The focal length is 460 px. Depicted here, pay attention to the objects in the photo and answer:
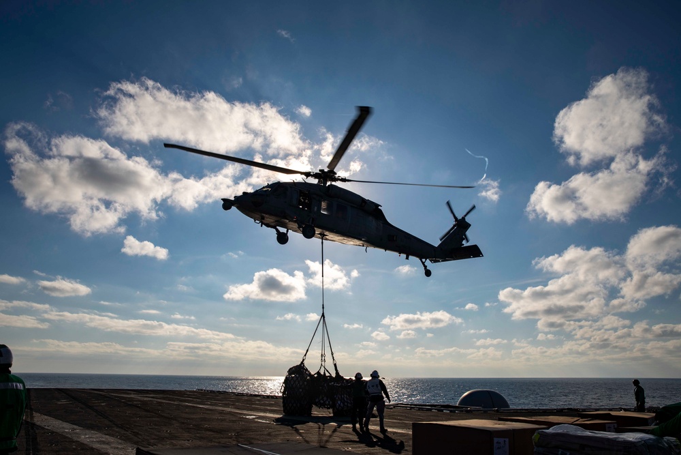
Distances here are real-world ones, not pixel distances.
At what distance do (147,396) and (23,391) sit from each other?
26802 mm

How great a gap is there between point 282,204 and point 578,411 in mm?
17290

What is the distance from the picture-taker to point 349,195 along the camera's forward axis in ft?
80.7

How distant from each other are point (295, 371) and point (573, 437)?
1629 centimetres

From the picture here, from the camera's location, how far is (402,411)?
22.2 meters

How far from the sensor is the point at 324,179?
23.6m

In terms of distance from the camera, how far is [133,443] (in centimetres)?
1059

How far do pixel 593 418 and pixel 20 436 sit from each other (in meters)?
13.0

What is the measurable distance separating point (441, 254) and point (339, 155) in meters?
11.6

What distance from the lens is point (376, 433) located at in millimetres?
13688

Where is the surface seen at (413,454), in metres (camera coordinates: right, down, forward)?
(1.03, 3.21, 6.48)

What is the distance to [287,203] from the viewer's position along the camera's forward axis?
72.9 feet

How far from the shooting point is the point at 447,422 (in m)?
6.28

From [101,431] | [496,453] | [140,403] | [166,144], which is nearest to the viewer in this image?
[496,453]

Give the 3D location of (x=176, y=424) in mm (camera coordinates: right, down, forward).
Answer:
(-5129, 6163, 14359)

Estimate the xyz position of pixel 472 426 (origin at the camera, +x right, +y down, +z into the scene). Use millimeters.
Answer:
(1700, 2556, 5914)

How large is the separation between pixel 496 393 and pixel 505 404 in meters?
0.76

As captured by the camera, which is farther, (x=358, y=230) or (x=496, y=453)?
(x=358, y=230)

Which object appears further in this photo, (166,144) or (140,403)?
(140,403)

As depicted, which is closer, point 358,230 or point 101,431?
point 101,431

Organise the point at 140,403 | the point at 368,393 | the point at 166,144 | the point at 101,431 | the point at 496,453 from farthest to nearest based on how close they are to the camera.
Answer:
the point at 140,403 > the point at 166,144 > the point at 368,393 > the point at 101,431 > the point at 496,453

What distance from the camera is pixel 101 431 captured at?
1248cm

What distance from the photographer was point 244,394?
116ft
